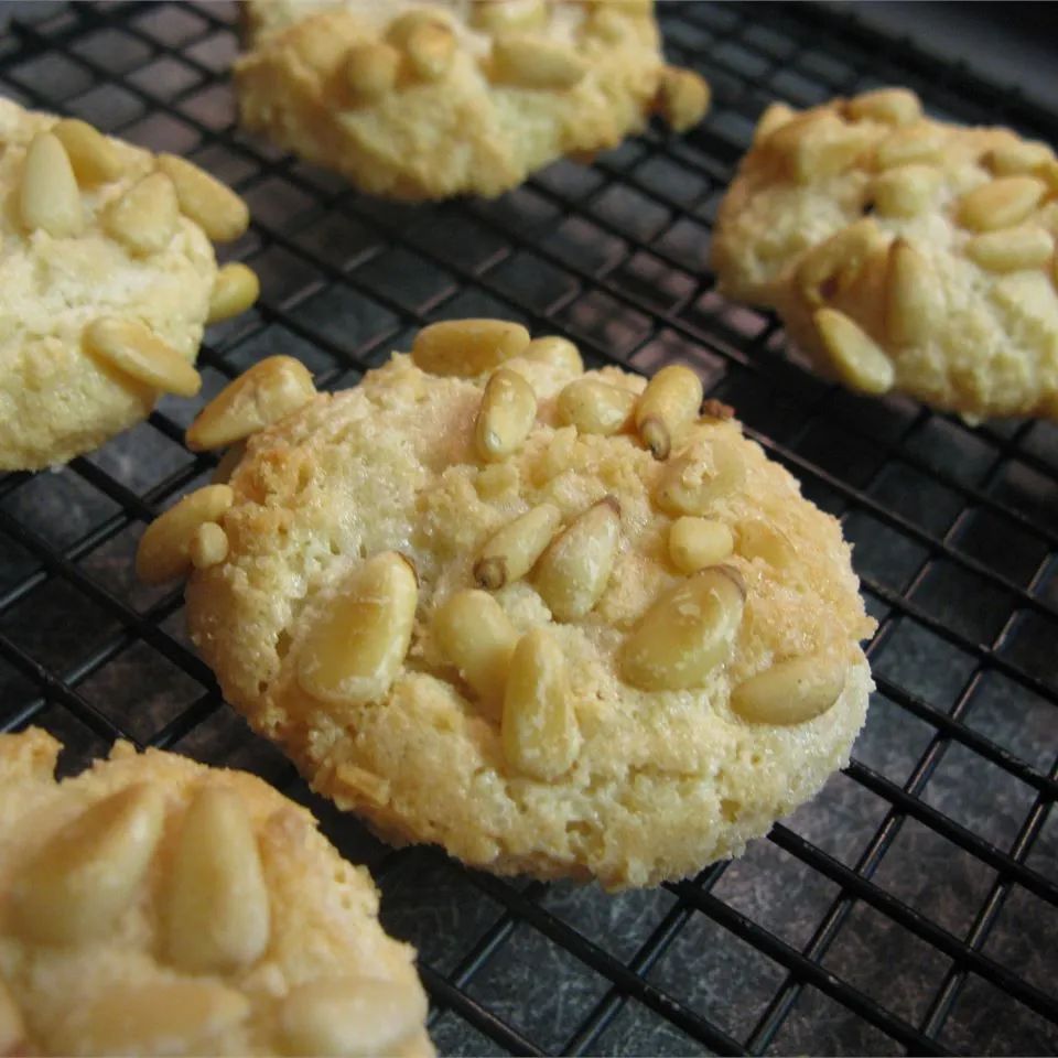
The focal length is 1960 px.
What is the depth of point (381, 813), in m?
0.150
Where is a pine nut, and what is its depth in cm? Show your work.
Pixel: (215, 888)
Opposite edges: (213, 972), (219, 787)
Size in the image = sqrt((219 - 213)^2 + (972 - 787)^2) = 185 px
True size ≈ 1.3 cm
Distance = focal length * true size / size in the image = 1960 * 1.3 / 185 = 13.8 cm
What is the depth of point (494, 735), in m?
0.150
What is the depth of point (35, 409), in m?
0.172
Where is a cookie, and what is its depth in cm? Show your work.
Pixel: (524, 607)
Opposite edges: (187, 497), (860, 723)
Size in the image = sqrt((860 - 187)^2 + (723 - 497)^2) = 710 px
True size ≈ 5.7 cm
Distance = focal length * true size / size in the image = 1960 * 5.7 / 710 = 15.7 cm
